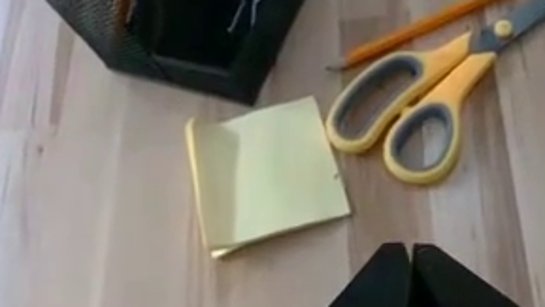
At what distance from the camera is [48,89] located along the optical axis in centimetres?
41.5

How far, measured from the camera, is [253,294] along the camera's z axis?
315mm

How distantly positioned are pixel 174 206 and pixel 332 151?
9.3 cm

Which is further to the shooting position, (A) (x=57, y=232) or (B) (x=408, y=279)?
(A) (x=57, y=232)

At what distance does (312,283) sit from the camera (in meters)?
0.309

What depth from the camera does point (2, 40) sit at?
0.446m

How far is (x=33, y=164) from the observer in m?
0.392

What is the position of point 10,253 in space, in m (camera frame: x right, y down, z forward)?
(-0.146, 0.057, 0.368)

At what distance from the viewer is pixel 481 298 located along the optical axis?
0.078 metres

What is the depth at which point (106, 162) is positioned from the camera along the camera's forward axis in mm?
378

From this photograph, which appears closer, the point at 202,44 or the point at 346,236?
the point at 346,236

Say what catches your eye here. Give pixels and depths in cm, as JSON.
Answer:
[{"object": "orange pencil", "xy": [470, 4], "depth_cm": 35.1}]

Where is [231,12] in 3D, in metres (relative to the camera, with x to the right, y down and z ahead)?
(-0.023, -0.085, 0.377)

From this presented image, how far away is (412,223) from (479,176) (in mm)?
44

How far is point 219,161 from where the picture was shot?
1.130 ft

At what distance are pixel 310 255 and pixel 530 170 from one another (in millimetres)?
123

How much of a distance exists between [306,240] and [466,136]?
102 mm

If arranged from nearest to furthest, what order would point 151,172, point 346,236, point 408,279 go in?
point 408,279 → point 346,236 → point 151,172
